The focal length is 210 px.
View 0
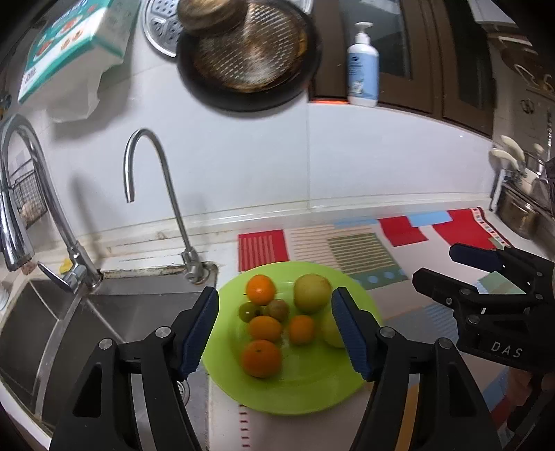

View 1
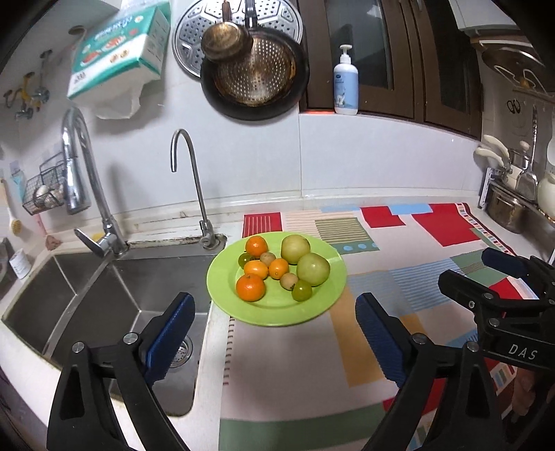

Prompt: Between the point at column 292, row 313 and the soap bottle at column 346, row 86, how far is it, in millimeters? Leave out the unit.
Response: 485

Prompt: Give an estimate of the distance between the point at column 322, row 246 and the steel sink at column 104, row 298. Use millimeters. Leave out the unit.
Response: 533

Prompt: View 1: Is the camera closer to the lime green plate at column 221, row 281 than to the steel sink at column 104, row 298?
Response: Yep

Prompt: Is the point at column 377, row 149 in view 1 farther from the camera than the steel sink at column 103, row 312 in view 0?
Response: Yep

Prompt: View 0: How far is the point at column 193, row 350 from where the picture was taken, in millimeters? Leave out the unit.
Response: 74

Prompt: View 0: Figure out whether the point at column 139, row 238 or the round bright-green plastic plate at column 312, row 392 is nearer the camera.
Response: round bright-green plastic plate at column 312, row 392

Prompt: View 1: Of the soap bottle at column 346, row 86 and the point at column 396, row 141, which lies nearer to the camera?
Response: soap bottle at column 346, row 86

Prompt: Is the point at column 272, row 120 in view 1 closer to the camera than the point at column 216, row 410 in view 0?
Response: Nope

